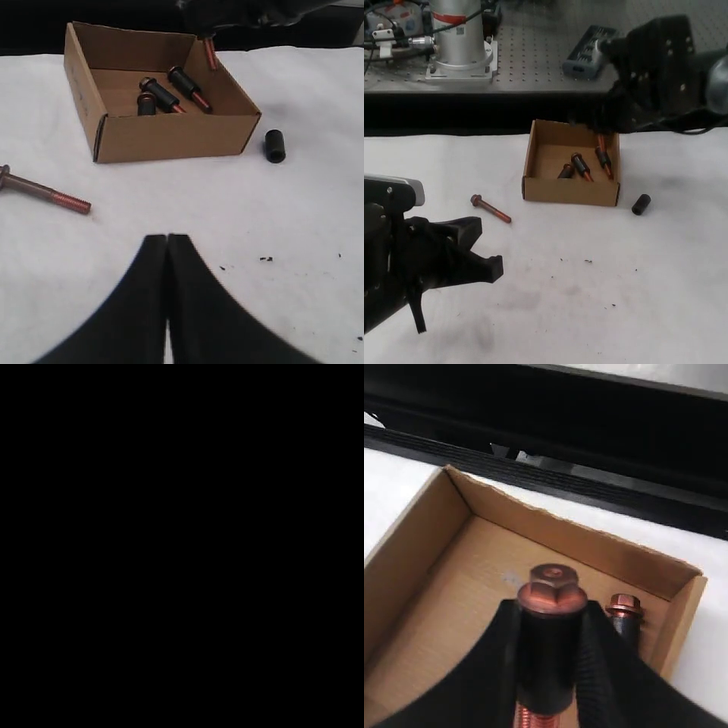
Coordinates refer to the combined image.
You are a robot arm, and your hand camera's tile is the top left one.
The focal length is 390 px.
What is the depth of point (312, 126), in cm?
46.1
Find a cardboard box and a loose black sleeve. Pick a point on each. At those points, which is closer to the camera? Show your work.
Cardboard box: pixel (178, 137), depth ≈ 33.8 cm
Loose black sleeve: pixel (274, 145), depth ≈ 38.9 cm
Compare the depths: 33.8 < 38.9
Closer: cardboard box
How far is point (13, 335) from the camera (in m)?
0.217
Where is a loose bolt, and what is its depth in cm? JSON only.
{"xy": [34, 187], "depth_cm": 28.3}
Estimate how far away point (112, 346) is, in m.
0.064
